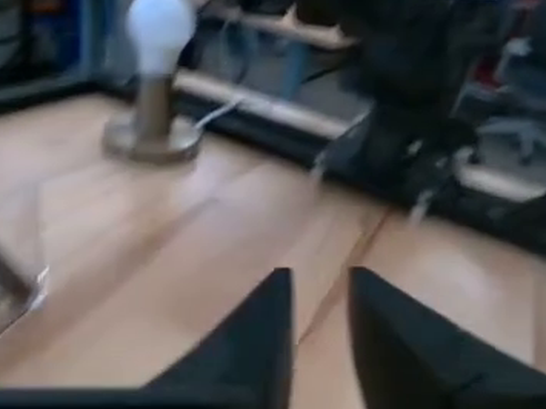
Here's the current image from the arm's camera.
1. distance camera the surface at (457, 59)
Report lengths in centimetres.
41.4
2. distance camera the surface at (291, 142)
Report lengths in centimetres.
53.9
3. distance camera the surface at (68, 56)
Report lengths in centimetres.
296.4
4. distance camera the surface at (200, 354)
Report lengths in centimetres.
6.7
